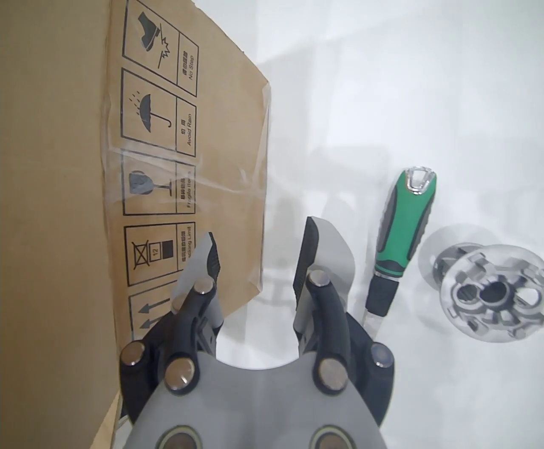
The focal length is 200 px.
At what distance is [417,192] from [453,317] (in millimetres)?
87

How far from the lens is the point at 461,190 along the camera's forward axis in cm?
14.9

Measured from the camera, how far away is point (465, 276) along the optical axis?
12.2cm

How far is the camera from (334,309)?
72mm

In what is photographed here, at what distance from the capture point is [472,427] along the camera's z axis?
6.29 inches

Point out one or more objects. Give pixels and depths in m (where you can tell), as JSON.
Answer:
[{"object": "grey metal hub", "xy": [493, 294]}, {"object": "green-handled screwdriver", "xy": [403, 229], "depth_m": 0.156}]

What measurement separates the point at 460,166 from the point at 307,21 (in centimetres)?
19.6

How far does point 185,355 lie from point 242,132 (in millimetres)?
179

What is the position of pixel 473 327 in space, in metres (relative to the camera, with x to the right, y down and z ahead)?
(0.132, 0.058, 0.118)

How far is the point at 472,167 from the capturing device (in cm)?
14.3

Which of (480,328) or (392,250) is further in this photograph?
(392,250)

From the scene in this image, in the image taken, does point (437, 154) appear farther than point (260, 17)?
No

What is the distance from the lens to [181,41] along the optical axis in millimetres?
120

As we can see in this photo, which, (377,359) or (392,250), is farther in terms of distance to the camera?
(392,250)

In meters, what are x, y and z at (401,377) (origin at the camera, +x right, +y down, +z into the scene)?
(0.133, 0.138, 0.189)

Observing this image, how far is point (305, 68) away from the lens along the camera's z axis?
195 millimetres

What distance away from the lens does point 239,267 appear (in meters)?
0.212

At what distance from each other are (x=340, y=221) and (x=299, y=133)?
100 mm
